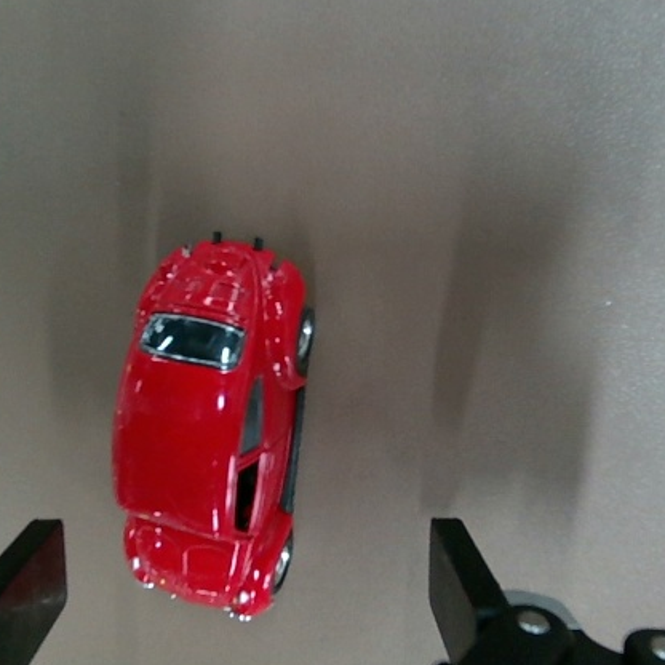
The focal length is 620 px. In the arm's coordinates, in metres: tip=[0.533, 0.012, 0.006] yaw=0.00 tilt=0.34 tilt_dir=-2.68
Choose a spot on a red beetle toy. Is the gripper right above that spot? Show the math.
Red beetle toy: at (205, 434)
Going straight down, the gripper lands at: (249, 530)
Error right in the image: about -0.001 m
Error up in the image: about 0.038 m
Image right, in the arm's axes = (cos(yaw), sin(yaw)) = (cos(0.00), sin(0.00)) = (1.000, 0.000)
Image up, in the arm's axes = (-sin(yaw), cos(yaw)) = (0.000, 1.000)
Move = error right * image right + error up * image up = -0.001 * (1.000, 0.000) + 0.038 * (0.000, 1.000) = (-0.001, 0.038) m
Goal = tip + move = (0.533, 0.012) + (-0.001, 0.038) = (0.532, 0.050) m
Length of the move = sqrt((-0.001)^2 + 0.038^2) = 0.038 m
Lined up (within 0.02 m)? 0.038 >= 0.02, so no
